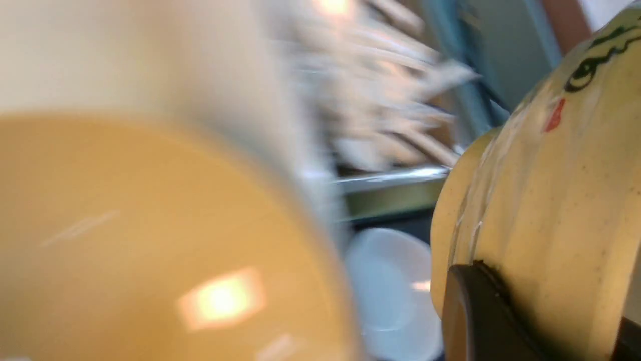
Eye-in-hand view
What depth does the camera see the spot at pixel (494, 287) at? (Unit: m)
It's roughly 0.102 m from the lens.

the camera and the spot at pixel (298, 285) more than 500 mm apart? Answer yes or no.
no

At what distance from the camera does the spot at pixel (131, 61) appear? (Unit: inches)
It's roughly 13.7 in from the lens.

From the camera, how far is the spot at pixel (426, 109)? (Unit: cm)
Roughly 45.5 cm from the viewpoint.

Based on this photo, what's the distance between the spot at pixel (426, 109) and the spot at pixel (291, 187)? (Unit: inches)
Roughly 7.9 in in a straight line.

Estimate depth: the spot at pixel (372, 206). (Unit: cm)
About 48.1 cm from the camera.

